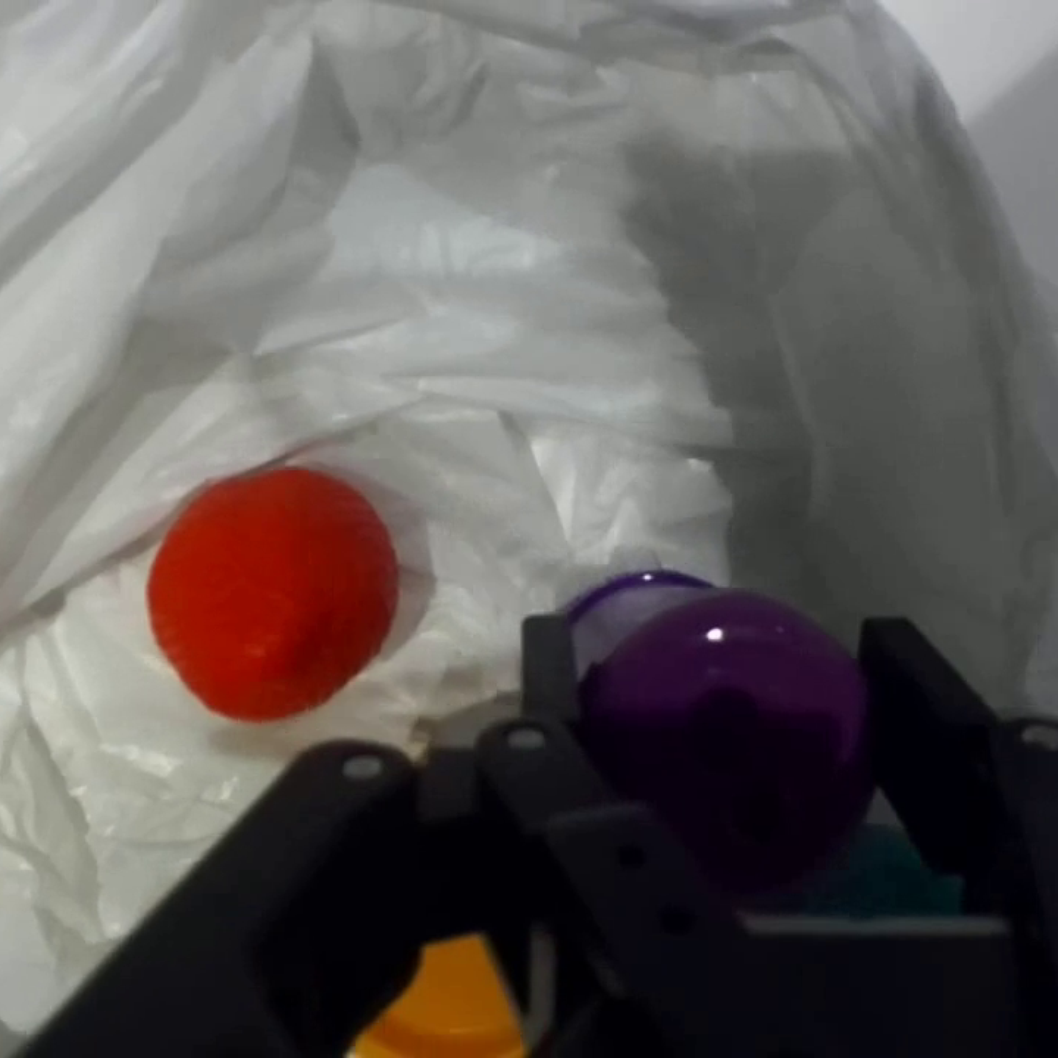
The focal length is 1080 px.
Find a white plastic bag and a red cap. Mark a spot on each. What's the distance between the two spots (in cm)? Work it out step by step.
White plastic bag: pixel (556, 262), depth ≈ 19.9 cm
Red cap: pixel (275, 560), depth ≈ 18.2 cm
Offset across the image ≈ 7.3 cm
Depth offset = 19.9 - 18.2 = 1.7 cm
Distance = √(offset across the image² + depth offset²) = √(7.3² + 1.7²) = 7.5 cm
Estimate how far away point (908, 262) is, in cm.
17.9
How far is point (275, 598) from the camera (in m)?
0.182
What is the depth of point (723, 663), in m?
0.156
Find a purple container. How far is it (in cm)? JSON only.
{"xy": [719, 688], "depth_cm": 15.6}
